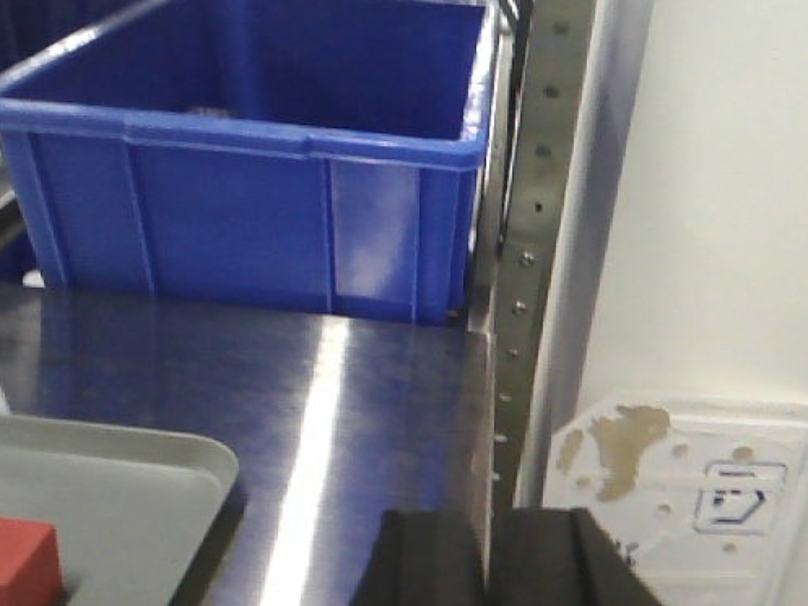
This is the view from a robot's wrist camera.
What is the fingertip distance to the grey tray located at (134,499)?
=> 322 mm
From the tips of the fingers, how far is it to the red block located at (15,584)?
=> 252 mm
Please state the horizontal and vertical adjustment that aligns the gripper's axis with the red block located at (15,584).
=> left: 170 mm and down: 116 mm
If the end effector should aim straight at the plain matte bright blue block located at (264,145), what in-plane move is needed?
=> left: 137 mm and up: 6 mm
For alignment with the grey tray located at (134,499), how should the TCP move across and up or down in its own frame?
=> left: 167 mm and down: 138 mm
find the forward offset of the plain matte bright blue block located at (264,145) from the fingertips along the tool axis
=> 428 mm
